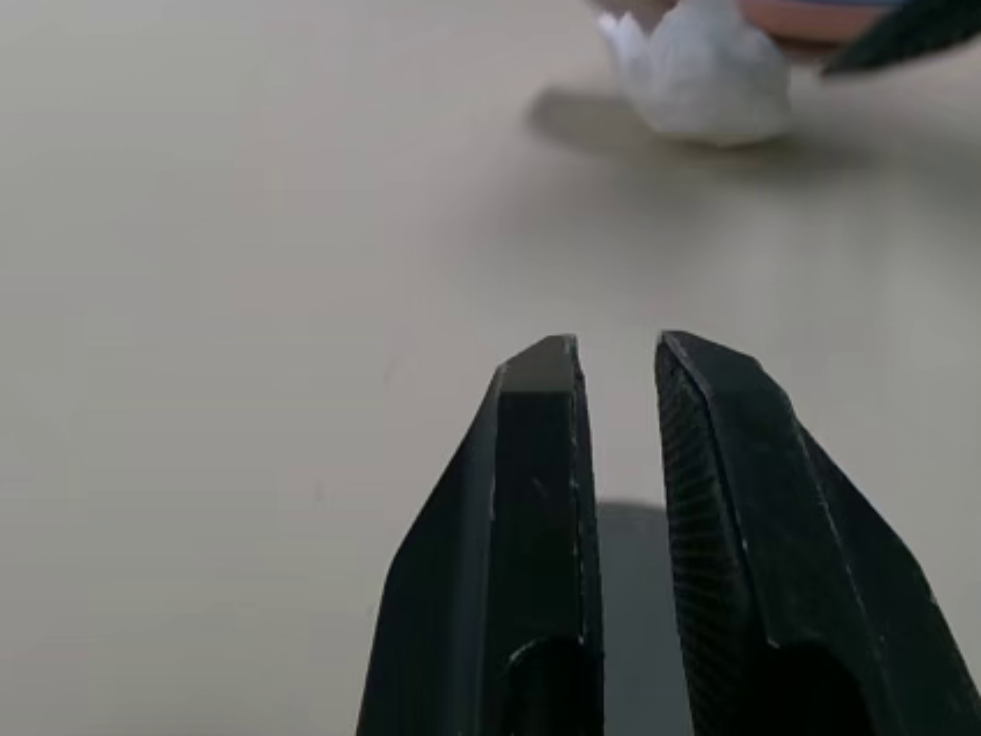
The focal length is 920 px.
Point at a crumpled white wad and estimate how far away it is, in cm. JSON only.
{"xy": [713, 65], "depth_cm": 29.4}
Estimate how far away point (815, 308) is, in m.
0.252
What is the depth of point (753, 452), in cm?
7.2
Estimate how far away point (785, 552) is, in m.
0.064
